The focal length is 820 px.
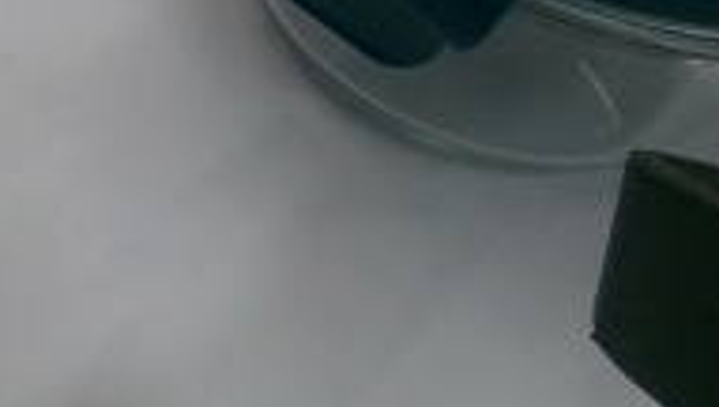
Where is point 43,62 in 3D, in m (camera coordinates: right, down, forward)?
(-0.070, -0.032, 0.173)

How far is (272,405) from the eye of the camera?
14.5 centimetres

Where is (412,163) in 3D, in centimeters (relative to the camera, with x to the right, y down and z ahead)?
(1.1, -0.9, 18.8)

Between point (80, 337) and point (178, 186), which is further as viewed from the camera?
point (178, 186)

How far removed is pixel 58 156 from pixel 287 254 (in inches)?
2.01

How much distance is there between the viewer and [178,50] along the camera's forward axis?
18.6 cm

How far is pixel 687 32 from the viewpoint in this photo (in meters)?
0.136

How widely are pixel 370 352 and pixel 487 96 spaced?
77mm

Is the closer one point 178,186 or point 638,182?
point 638,182

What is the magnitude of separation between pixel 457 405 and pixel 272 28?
9.8cm

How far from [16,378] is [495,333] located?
0.092m

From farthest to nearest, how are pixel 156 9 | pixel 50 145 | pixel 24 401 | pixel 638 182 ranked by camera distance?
pixel 156 9
pixel 50 145
pixel 24 401
pixel 638 182

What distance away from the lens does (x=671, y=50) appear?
0.459ft

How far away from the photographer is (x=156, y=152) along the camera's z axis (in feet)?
0.551

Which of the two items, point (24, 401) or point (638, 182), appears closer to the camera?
point (638, 182)

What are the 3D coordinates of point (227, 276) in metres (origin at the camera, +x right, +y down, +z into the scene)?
(-0.026, 0.014, 0.157)

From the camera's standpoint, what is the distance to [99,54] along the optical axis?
179mm

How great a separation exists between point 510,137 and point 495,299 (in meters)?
0.044

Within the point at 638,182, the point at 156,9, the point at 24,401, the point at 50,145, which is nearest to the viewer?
the point at 638,182

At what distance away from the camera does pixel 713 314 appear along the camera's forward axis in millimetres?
90

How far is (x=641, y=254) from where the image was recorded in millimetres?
98

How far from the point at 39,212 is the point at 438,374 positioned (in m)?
0.082

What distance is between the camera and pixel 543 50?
8.71 inches
